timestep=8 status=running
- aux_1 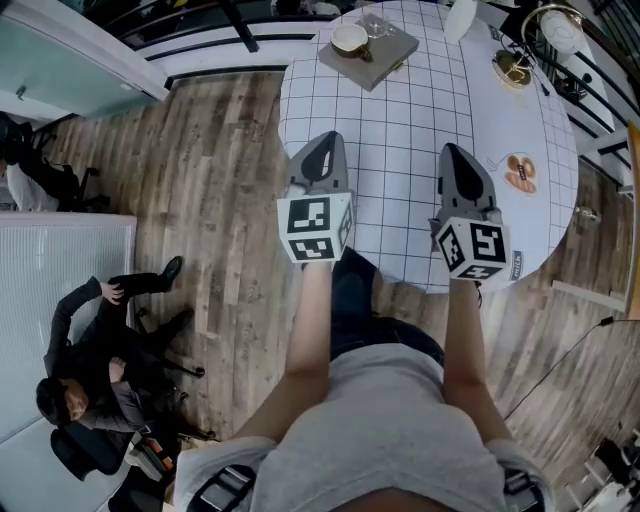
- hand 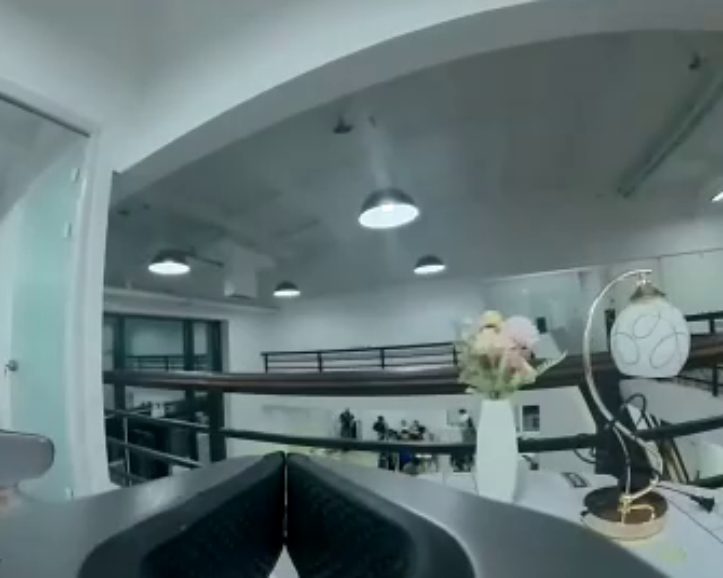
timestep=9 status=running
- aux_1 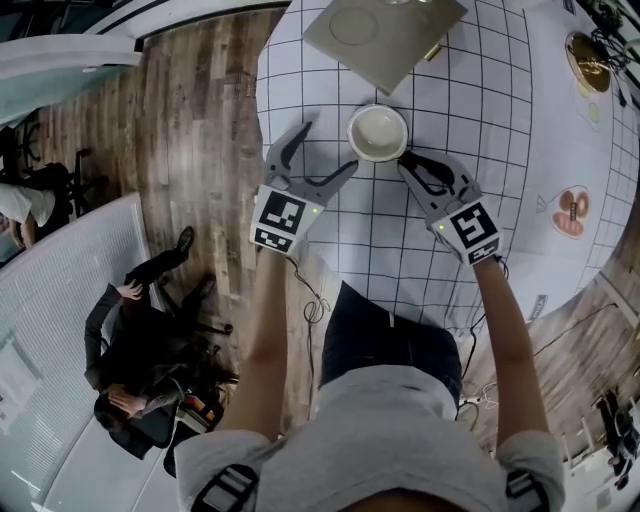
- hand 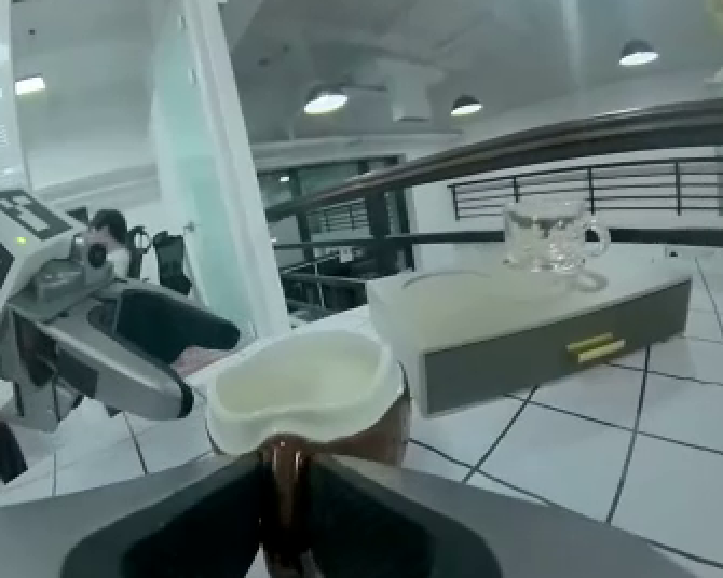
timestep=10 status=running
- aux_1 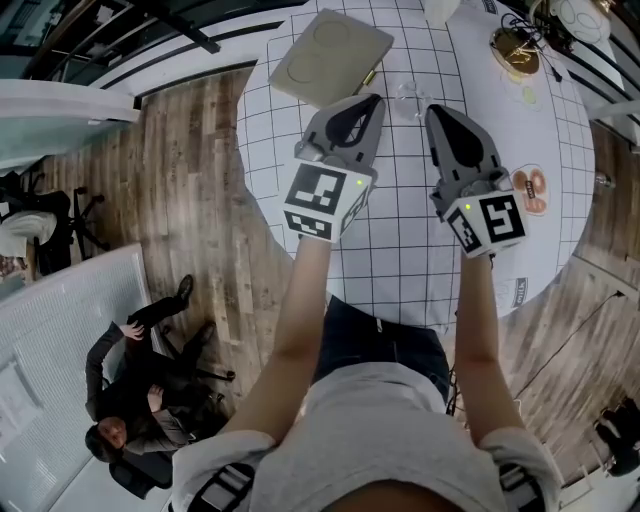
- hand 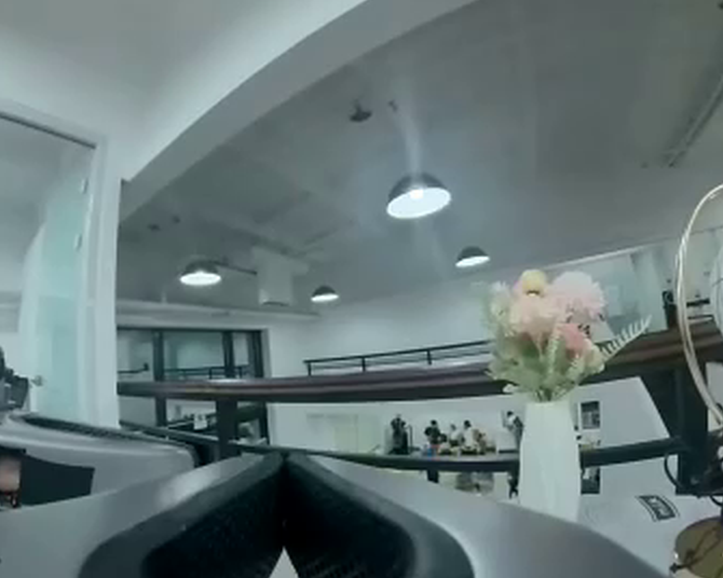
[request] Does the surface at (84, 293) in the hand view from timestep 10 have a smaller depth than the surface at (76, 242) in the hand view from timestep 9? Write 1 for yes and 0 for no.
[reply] 0
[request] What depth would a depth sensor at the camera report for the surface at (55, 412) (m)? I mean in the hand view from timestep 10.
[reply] 1.26 m
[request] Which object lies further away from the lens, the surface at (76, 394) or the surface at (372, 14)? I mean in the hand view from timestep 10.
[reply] the surface at (76, 394)
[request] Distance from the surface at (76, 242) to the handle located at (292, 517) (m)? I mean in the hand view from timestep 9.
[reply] 0.21 m
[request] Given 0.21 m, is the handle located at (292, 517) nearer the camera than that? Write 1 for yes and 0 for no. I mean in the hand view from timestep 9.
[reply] 1
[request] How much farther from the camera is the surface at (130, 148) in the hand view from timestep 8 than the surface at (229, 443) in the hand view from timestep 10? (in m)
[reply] 0.49 m
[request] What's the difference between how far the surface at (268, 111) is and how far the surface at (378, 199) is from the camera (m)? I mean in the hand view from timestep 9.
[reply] 3.05 m
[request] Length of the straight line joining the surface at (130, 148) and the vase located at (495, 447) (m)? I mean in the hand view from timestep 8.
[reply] 2.16 m
